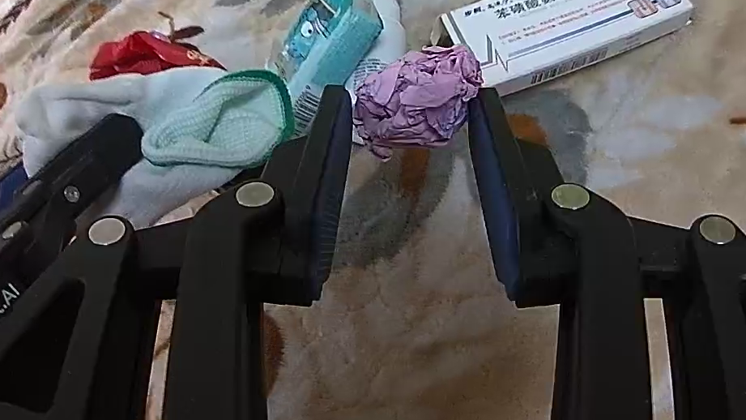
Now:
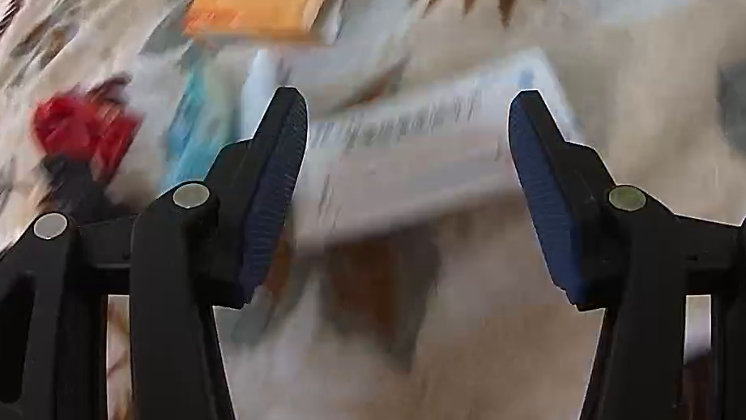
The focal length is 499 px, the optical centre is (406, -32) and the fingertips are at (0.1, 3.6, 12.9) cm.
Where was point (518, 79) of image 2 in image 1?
out of view
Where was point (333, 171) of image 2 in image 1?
[492, 34]
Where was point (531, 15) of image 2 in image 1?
out of view
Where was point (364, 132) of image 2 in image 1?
[511, 6]
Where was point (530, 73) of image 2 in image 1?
out of view
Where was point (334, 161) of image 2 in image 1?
[491, 27]
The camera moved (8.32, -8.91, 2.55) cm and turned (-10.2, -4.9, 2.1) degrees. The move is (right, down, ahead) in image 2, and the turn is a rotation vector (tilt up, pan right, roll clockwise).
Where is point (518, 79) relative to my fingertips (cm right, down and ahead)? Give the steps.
Match in image 1: out of view, so can't triangulate
Estimated depth ≈ 18.8 cm
Right of the camera ≈ 4.4 cm
Down from the camera ≈ 4.3 cm
Offset = (right, down, depth) - fingertips = (4.4, 4.3, 18.8) - (0.1, 3.6, 12.9) = (4.3, 0.7, 5.9) cm
Between the fingers? no
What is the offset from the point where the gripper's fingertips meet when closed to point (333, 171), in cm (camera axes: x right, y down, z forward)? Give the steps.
Match in image 1: (492, 34)
Lens distortion: small
With the camera's turn undone = (492, 34) rotated by (10.2, 4.9, -2.1) degrees = (537, -59)
Shift in y = -59 - 171 = -230 px
Pixels from centre = -59 - (-32) = -27 px
Depth = (focal length * move down - pixels from centre * move ahead) / shift = (499 * (-8.91) - (-27) * 2.55) / (-230) = (-4446.09 - (-68.85)) / (-230) = -4377.24 / (-230) = 19.0 cm
Right of the camera ≈ -3.0 cm
Down from the camera ≈ 8.3 cm
Offset = (right, down, depth) - fingertips = (-3.0, 8.3, 19.0) - (0.1, 3.6, 12.9) = (-3.1, 4.7, 6.1) cm
Between the fingers? no
